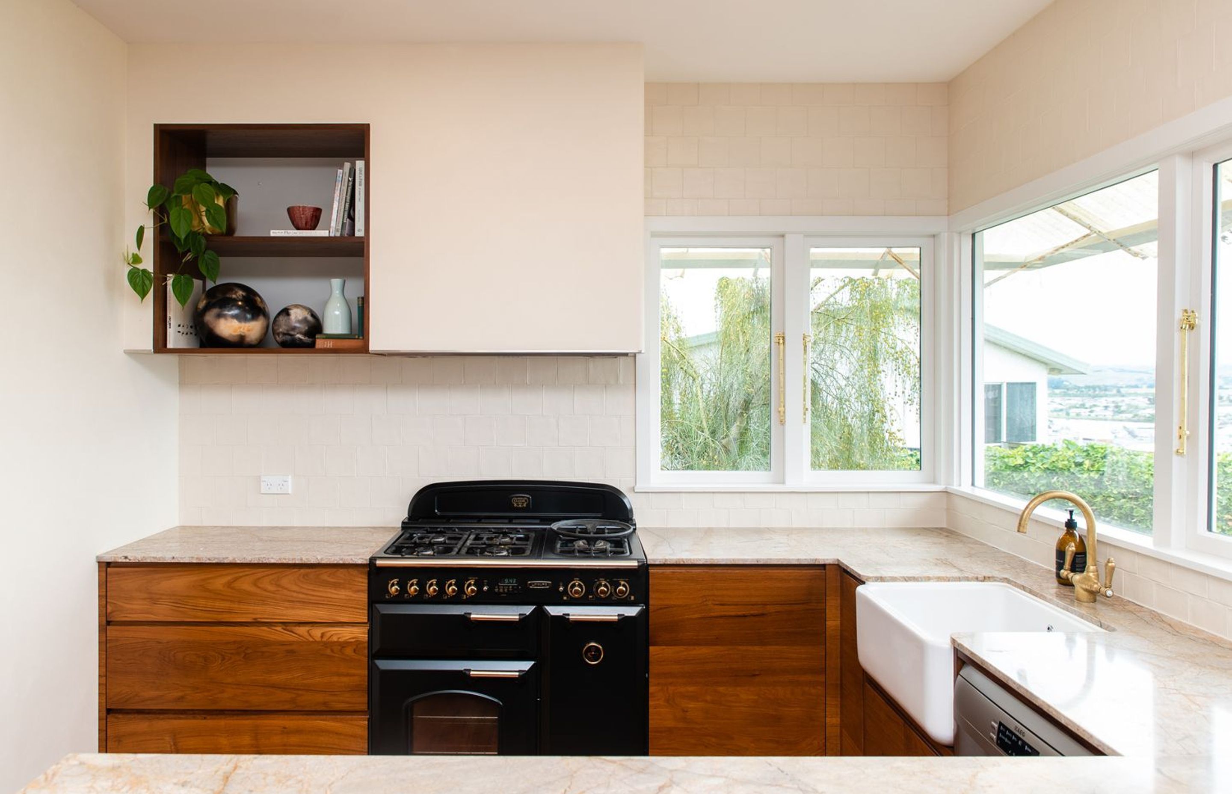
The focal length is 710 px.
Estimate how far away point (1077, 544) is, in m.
2.100
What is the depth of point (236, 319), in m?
2.680
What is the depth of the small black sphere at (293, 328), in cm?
272.3
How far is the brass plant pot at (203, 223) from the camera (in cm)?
261.1
